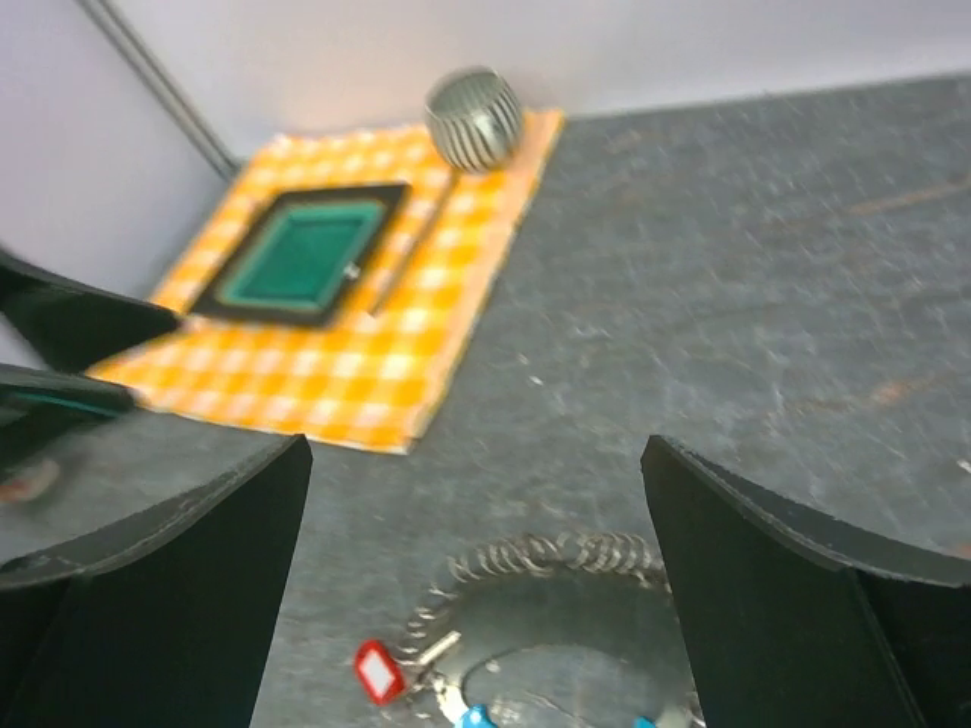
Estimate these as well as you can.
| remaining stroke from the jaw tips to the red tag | 1.3 centimeters. |
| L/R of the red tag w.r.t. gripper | Left. |
